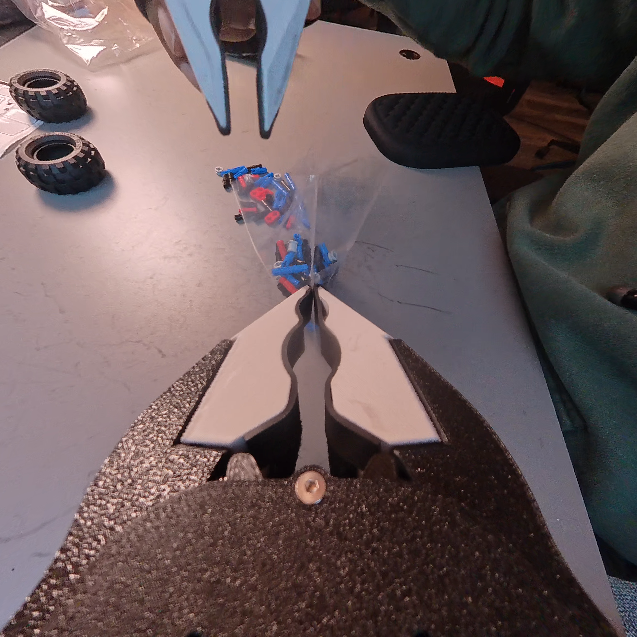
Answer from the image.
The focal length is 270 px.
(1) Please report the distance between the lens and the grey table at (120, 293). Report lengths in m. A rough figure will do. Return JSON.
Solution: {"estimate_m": 0.19}
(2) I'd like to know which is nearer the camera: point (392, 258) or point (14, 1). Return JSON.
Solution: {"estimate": "point (392, 258)"}
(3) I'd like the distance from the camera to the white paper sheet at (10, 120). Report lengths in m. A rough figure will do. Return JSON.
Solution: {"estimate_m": 0.26}
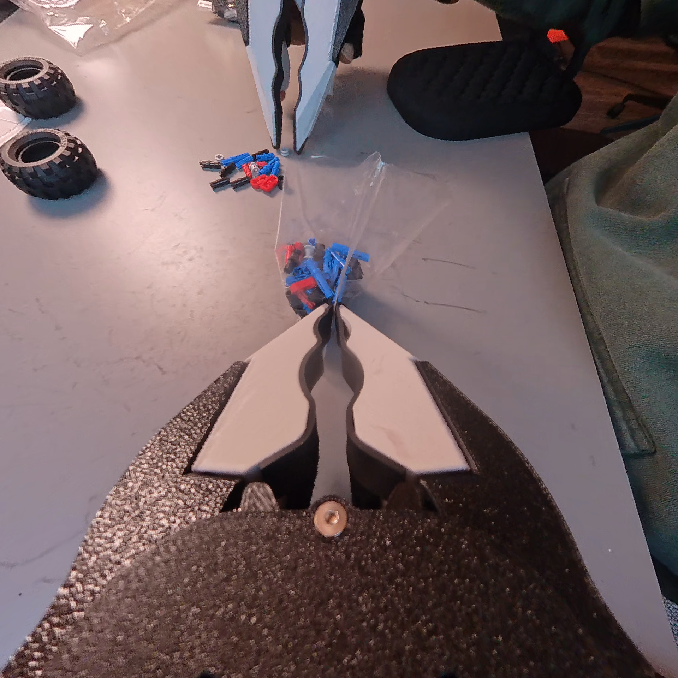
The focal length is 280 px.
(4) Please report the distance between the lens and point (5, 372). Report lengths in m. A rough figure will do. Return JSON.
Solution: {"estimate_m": 0.16}
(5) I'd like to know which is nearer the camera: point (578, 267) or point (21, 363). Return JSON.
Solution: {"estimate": "point (21, 363)"}
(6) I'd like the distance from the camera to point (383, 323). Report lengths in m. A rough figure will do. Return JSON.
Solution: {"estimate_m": 0.19}
